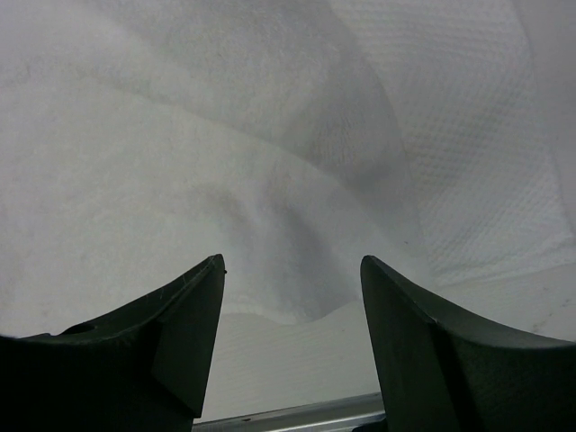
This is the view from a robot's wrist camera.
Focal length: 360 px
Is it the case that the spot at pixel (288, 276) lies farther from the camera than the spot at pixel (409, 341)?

Yes.

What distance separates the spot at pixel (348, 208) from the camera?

It's 21.2 centimetres away.

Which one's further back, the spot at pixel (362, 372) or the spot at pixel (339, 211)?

Looks like the spot at pixel (362, 372).

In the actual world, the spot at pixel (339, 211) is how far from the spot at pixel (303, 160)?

I get 3.7 centimetres.

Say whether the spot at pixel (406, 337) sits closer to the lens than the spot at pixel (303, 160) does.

Yes.

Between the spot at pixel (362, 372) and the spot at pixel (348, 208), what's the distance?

Best guess: 13.1 centimetres.

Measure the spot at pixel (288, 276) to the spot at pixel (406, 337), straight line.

15.4 centimetres or so.

